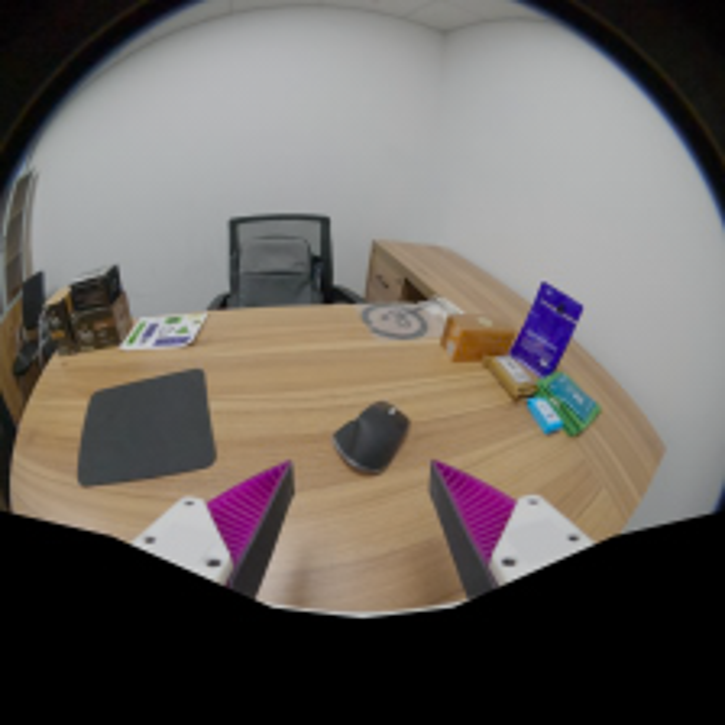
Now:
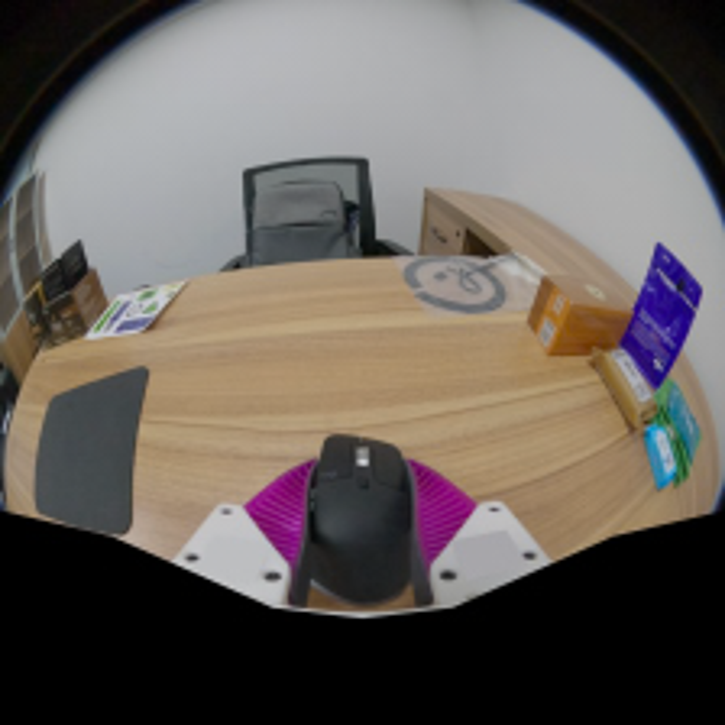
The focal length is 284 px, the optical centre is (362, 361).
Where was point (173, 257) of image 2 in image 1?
[146, 288]
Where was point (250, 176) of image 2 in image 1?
[234, 225]
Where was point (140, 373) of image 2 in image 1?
[197, 373]
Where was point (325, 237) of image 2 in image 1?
[295, 284]
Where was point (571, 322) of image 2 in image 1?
[465, 341]
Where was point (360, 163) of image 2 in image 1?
[324, 221]
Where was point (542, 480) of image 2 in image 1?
[447, 418]
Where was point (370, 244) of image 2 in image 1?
[328, 289]
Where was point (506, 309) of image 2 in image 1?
[427, 336]
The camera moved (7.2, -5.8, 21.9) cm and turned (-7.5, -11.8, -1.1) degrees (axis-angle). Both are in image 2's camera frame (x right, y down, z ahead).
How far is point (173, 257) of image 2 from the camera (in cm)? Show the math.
In image 1: (146, 288)
Lens distortion: too large to triangulate
Depth by eye ~ 137.1 cm
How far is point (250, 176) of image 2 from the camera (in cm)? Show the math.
In image 1: (234, 225)
Lens distortion: too large to triangulate
Depth by eye ~ 72.7 cm
